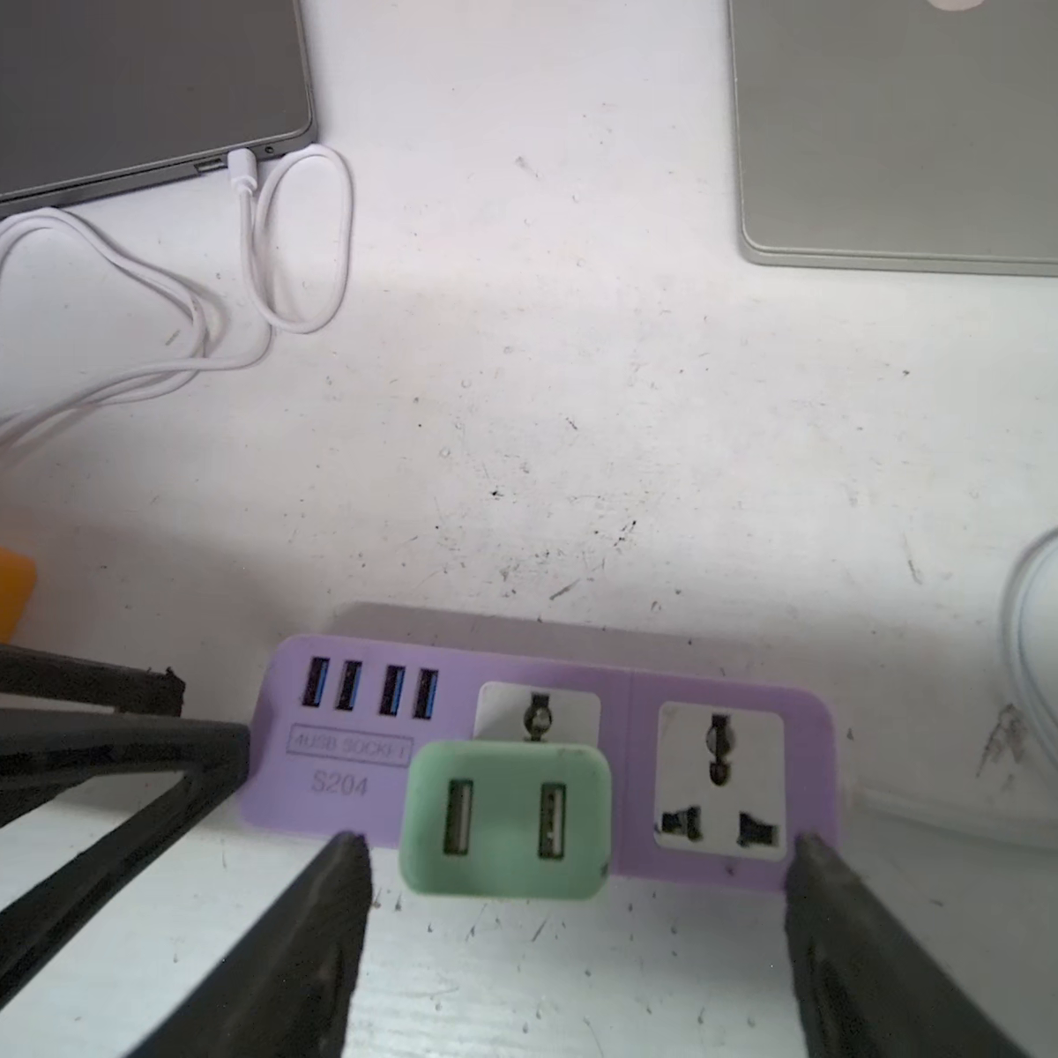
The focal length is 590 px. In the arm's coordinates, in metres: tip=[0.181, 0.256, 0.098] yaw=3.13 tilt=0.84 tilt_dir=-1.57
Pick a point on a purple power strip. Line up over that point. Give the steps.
Purple power strip: at (330, 758)
Where the gripper would land: (573, 849)
Offset right in the image ≈ -0.065 m
Offset up in the image ≈ 0.016 m
Image right, in the arm's axes = (cos(yaw), sin(yaw)) = (cos(3.13), sin(3.13)) = (-1.000, 0.012)
Image up, in the arm's axes = (-sin(yaw), cos(yaw)) = (-0.012, -1.000)
Move = offset right · image right + offset up · image up = -0.065 · (-1.000, 0.012) + 0.016 · (-0.012, -1.000) = (0.065, -0.017) m
New position = tip + move = (0.181, 0.256) + (0.065, -0.017) = (0.246, 0.239) m
Length of the move = √(0.065² + (-0.017)²) = 0.067 m
Lined up already (within 0.02 m)? 0.067 ≥ 0.02, so no
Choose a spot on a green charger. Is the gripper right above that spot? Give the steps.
Green charger: at (506, 806)
Where the gripper would land: (573, 849)
Offset right in the image ≈ -0.013 m
Offset up in the image ≈ 0.007 m
Image right, in the arm's axes = (cos(yaw), sin(yaw)) = (cos(3.13), sin(3.13)) = (-1.000, 0.012)
Image up, in the arm's axes = (-sin(yaw), cos(yaw)) = (-0.012, -1.000)
Move = offset right · image right + offset up · image up = -0.013 · (-1.000, 0.012) + 0.007 · (-0.012, -1.000) = (0.013, -0.007) m
New position = tip + move = (0.181, 0.256) + (0.013, -0.007) = (0.194, 0.249) m
Length of the move = √(0.013² + (-0.007)²) = 0.015 m
Lined up (within 0.02 m)? 0.015 < 0.02, so yes
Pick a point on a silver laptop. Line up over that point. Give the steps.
Silver laptop: at (1011, 137)
Where the gripper would land: (573, 849)
Offset right in the image ≈ 0.191 m
Offset up in the image ≈ 0.255 m
Image right, in the arm's axes = (cos(yaw), sin(yaw)) = (cos(3.13), sin(3.13)) = (-1.000, 0.012)
Image up, in the arm's axes = (-sin(yaw), cos(yaw)) = (-0.012, -1.000)
Move = offset right · image right + offset up · image up = 0.191 · (-1.000, 0.012) + 0.255 · (-0.012, -1.000) = (-0.194, -0.253) m
New position = tip + move = (0.181, 0.256) + (-0.194, -0.253) = (-0.013, 0.003) m
Length of the move = √((-0.194)² + (-0.253)²) = 0.319 m
Lined up already (within 0.02 m)? 0.319 ≥ 0.02, so no
